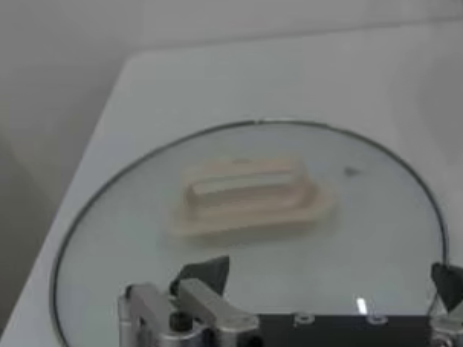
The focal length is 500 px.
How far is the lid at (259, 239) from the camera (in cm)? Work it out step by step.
Real size ≈ 28.1 cm
Edge pixels: (52, 306), (424, 186)
Apparent size = sqrt((424 - 52)^2 + (306 - 186)^2) = 391 px
Distance = focal length * real size / apparent size = 500 * 28.1 / 391 = 35.9 cm
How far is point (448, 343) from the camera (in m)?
0.148
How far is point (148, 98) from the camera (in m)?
0.536
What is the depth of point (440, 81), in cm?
53.2
